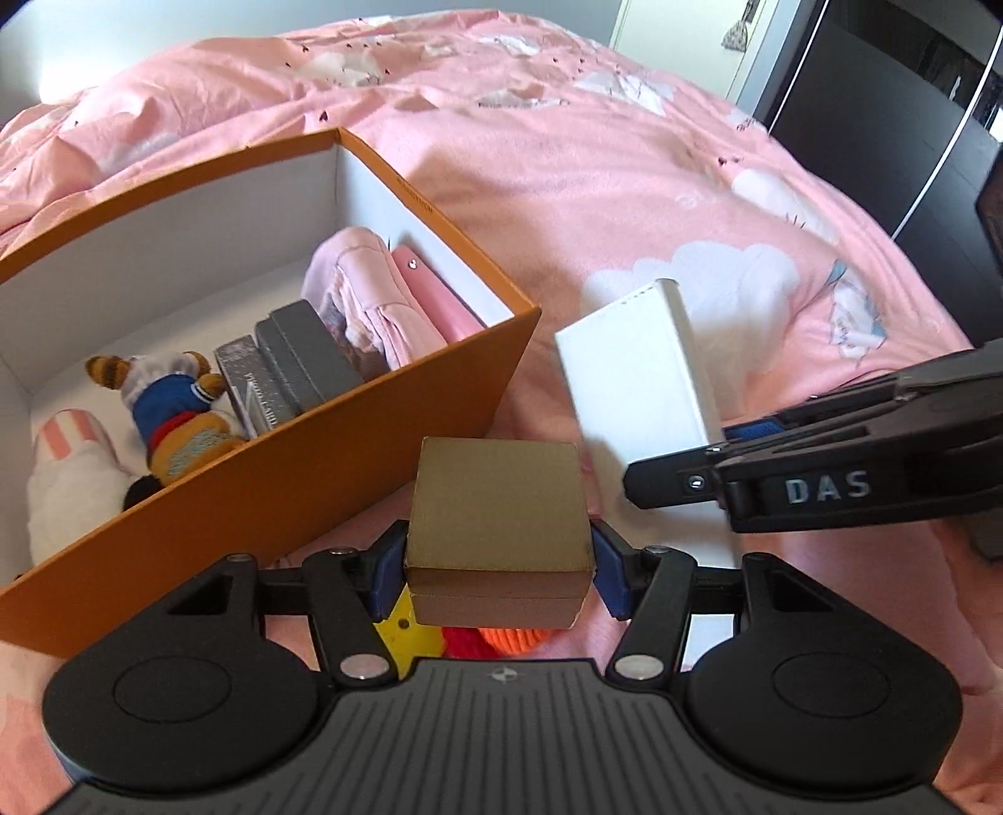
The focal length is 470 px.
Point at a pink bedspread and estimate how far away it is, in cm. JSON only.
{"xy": [600, 177], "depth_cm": 30.2}
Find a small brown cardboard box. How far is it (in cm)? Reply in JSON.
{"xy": [499, 538], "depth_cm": 13.3}
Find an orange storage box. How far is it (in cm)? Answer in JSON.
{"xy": [182, 261], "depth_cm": 26.3}
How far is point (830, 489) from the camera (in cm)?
9.0
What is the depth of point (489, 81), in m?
0.612
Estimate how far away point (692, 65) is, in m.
1.595
